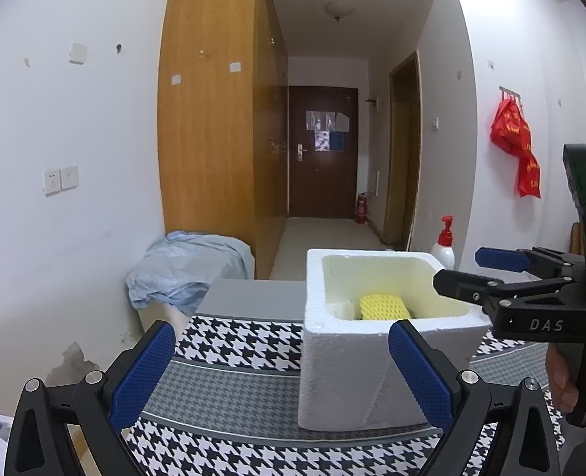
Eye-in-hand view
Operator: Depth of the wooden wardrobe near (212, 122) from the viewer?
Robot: That's 1.272 meters.
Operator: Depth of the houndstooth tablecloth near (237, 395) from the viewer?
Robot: That's 0.286 meters.
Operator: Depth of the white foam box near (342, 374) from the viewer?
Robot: That's 0.196 meters.
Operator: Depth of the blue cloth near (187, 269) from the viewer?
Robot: That's 1.136 meters.
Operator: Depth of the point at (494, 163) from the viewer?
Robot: That's 1.129 meters.
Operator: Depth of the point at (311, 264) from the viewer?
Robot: That's 0.301 meters.
